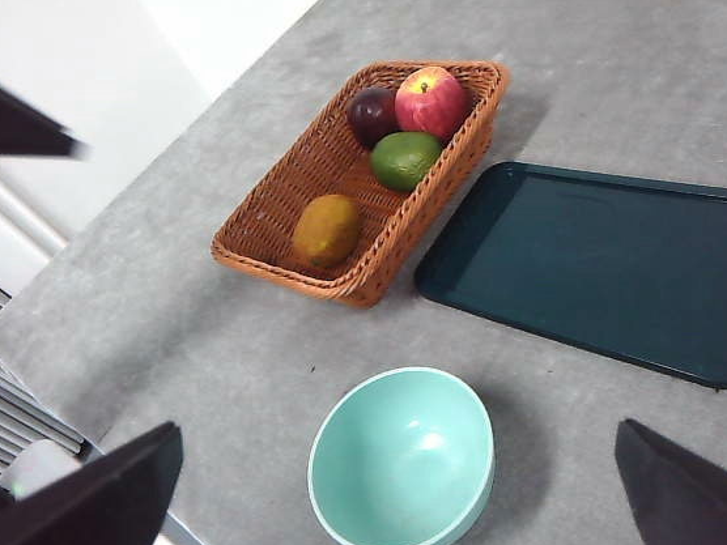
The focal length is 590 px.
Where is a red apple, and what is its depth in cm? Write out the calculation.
Position in the image: (433, 102)
Opposite edges: (414, 129), (451, 75)
Size in the image = sqrt((451 - 414)^2 + (129 - 75)^2) = 65 px
Actual size ≈ 6.0 cm
Depth = focal length * actual size / size in the image = 590 * 6.0 / 65 = 54.5 cm
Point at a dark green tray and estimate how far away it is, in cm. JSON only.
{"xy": [663, 276], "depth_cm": 42.4}
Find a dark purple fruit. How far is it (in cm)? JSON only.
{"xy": [371, 122], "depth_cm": 59.0}
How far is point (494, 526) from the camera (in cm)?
36.7
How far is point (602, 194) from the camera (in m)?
0.493
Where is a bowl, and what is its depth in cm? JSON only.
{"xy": [402, 455], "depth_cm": 40.4}
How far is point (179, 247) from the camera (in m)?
0.683
